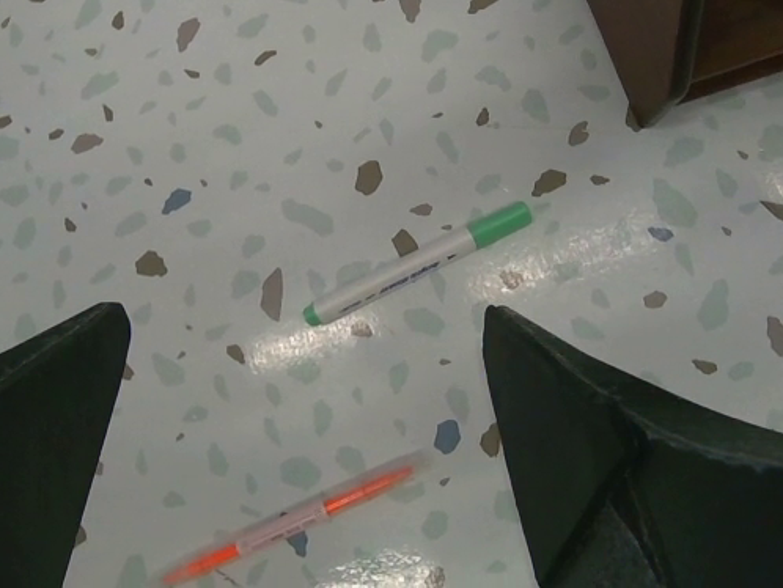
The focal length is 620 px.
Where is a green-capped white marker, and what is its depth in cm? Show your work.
Pixel: (481, 233)
Edges: (305, 317), (529, 209)
Span in pixels = sqrt((529 - 305)^2 + (317 - 209)^2) = 249 px
Actual span: about 12.3 cm
Depth = focal length * actual span / span in pixels = 620 * 12.3 / 249 = 30.6 cm
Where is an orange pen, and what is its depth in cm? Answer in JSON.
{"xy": [374, 485], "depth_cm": 29.1}
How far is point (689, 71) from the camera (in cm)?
24.9
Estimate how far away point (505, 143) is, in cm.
31.5
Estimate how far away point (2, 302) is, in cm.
35.7
